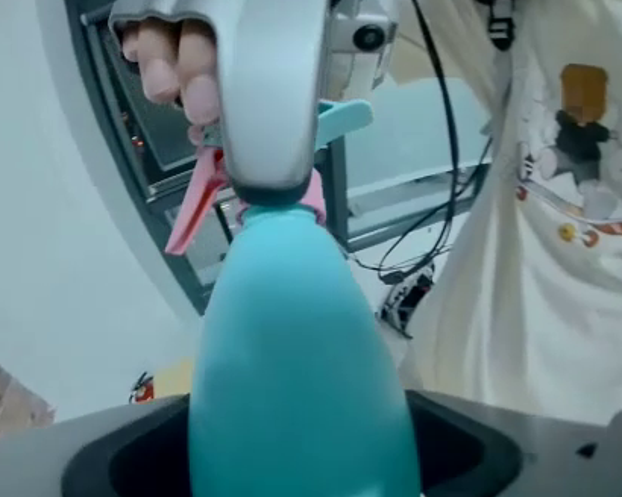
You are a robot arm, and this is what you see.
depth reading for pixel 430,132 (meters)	1.39
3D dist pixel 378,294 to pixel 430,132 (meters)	1.16
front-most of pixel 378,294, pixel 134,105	pixel 134,105
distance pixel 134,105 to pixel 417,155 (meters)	1.63
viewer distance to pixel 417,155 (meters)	1.45
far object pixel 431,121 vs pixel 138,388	pixel 431,121
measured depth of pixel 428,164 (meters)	1.52
